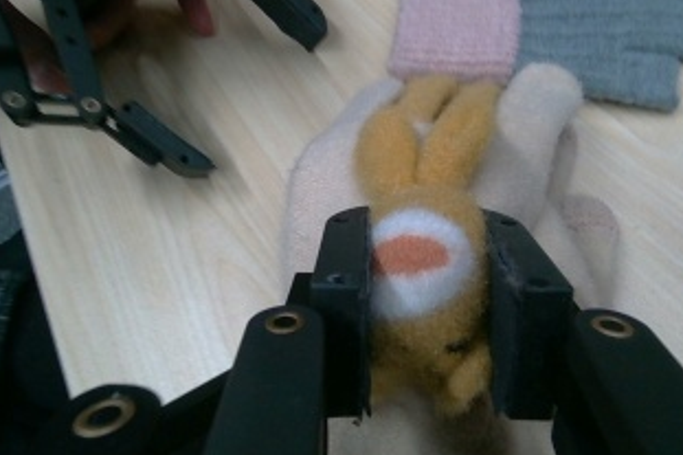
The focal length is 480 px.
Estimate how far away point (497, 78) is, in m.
0.193
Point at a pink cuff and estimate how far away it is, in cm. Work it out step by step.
Location: (455, 40)
Edge pixels: (400, 10), (517, 15)
Apparent size = sqrt((517 - 400)^2 + (15 - 10)^2) = 117 px
Actual size ≈ 5.0 cm
Depth = focal length * actual size / apparent size = 480 * 5.0 / 117 = 20.5 cm
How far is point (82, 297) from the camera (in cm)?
18.7
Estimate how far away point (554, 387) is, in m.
0.072
